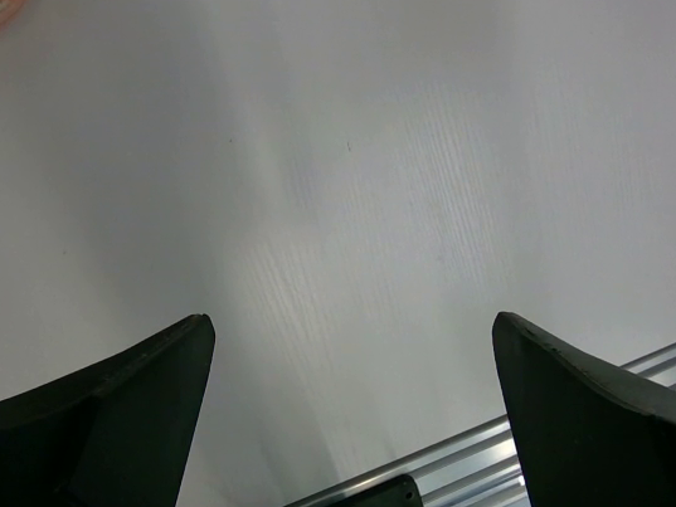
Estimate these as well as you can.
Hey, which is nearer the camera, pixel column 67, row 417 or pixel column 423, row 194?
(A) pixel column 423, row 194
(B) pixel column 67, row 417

(B) pixel column 67, row 417

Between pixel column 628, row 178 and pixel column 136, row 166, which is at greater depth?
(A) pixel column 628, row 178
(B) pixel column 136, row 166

(A) pixel column 628, row 178

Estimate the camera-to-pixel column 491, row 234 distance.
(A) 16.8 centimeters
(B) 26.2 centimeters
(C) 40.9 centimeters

(C) 40.9 centimeters

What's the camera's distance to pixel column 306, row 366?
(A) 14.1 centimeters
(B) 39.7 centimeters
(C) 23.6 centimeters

(B) 39.7 centimeters

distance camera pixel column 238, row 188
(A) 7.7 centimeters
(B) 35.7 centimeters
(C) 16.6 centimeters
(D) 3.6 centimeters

(B) 35.7 centimeters

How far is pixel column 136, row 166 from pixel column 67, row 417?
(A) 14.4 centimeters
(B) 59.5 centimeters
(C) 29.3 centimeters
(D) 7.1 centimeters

(C) 29.3 centimeters

